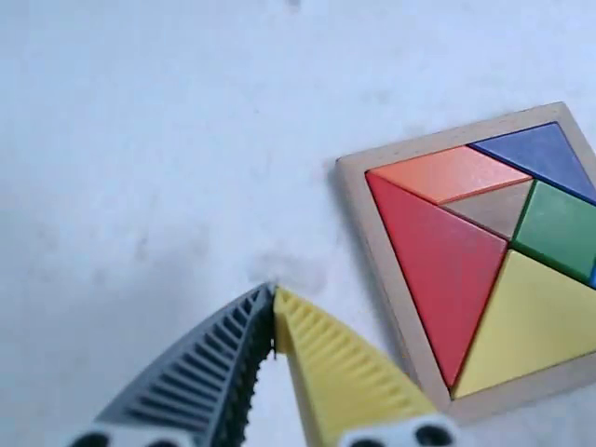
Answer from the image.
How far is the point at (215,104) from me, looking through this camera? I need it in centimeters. Maybe 20.6 cm.
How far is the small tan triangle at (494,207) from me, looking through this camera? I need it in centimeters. Maybe 18.3 cm.
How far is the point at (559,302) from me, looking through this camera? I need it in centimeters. Maybe 17.5 cm.
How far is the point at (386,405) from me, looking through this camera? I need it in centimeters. Maybe 8.4 cm.
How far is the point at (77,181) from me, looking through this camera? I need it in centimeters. Maybe 19.1 cm.
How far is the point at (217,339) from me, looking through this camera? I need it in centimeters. Maybe 10.2 cm.
